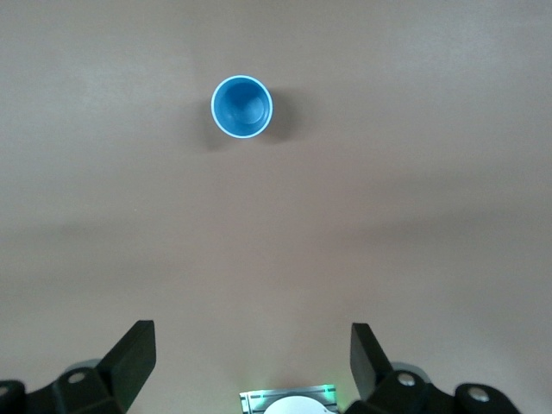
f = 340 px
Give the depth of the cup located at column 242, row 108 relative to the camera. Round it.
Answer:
The cup located at column 242, row 108 sits 0.53 m from the camera.
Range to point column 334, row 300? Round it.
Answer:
Point column 334, row 300 appears at a camera distance of 0.62 m.
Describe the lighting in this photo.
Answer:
Soft and fairly even, with faint shadows.
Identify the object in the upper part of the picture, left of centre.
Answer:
It is a blue cup.
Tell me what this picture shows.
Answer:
A blue cup sits on a plain greyish-beige surface, with black gripper parts and a partly visible white rounded object at the bottom edge.
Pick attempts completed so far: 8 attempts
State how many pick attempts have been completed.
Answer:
8 attempts have been completed.
